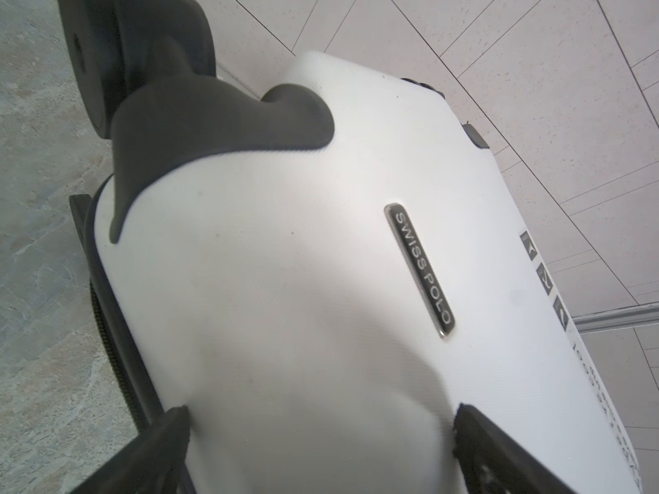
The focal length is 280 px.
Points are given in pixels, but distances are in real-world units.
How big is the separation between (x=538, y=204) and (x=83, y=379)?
2.269 ft

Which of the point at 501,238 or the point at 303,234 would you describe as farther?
the point at 501,238

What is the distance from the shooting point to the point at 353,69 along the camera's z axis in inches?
6.50

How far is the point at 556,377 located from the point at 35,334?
34.8 centimetres

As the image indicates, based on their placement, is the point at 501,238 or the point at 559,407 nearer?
the point at 559,407

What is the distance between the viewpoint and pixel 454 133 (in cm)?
21.2

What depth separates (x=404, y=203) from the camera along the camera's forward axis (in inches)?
5.43

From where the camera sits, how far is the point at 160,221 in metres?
0.090

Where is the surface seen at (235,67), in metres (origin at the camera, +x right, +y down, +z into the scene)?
(-0.142, -0.251, 0.423)

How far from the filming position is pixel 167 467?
76mm

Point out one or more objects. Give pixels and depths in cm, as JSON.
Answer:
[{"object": "white shell", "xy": [322, 278], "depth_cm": 9.7}]

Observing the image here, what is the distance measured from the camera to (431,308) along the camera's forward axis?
0.381 ft

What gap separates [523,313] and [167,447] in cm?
19.0

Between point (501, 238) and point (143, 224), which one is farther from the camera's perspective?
point (501, 238)

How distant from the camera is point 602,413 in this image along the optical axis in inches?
7.47

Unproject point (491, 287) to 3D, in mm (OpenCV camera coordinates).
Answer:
(90, 22, 157)

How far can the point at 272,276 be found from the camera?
0.092m

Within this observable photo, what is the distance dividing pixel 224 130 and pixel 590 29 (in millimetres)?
476
